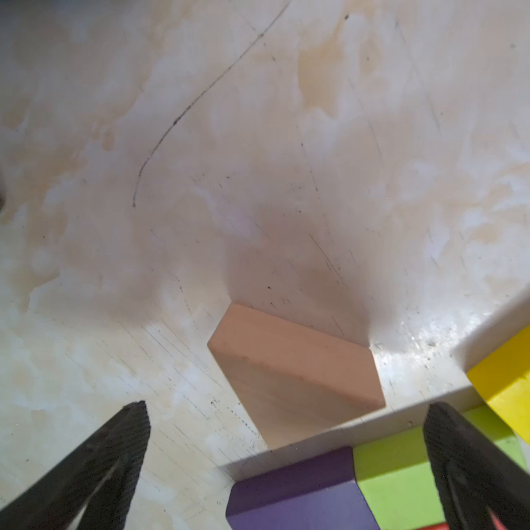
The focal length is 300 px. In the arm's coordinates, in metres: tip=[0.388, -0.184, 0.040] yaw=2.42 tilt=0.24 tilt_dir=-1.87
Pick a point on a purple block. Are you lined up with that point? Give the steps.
Purple block: at (296, 496)
Where the gripper would land: (281, 421)
Offset right in the image ≈ 0.005 m
Offset up in the image ≈ -0.049 m
Image right, in the arm's axes = (cos(yaw), sin(yaw)) = (cos(2.42), sin(2.42)) = (-0.751, 0.661)
Image up, in the arm's axes = (-sin(yaw), cos(yaw)) = (-0.661, -0.751)
Move = offset right × image right + offset up × image up = 0.005 × (-0.751, 0.661) + (-0.049) × (-0.661, -0.751) = (0.029, 0.040) m
Goal = tip + move = (0.388, -0.184) + (0.029, 0.040) = (0.417, -0.144) m
Distance to move = √(0.029² + 0.040²) = 0.049 m
Lined up (within 0.02 m)? 0.049 ≥ 0.02, so no
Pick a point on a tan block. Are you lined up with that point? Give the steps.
Tan block: at (296, 371)
Where the gripper would land: (281, 421)
Offset right in the image ≈ 0.005 m
Offset up in the image ≈ 0.017 m
Image right, in the arm's axes = (cos(yaw), sin(yaw)) = (cos(2.42), sin(2.42)) = (-0.751, 0.661)
Image up, in the arm's axes = (-sin(yaw), cos(yaw)) = (-0.661, -0.751)
Move = offset right × image right + offset up × image up = 0.005 × (-0.751, 0.661) + 0.017 × (-0.661, -0.751) = (-0.015, -0.009) m
Goal = tip + move = (0.388, -0.184) + (-0.015, -0.009) = (0.373, -0.193) m
Distance to move = √((-0.015)² + (-0.009)²) = 0.017 m
Lined up (within 0.02 m)? 0.017 < 0.02, so yes
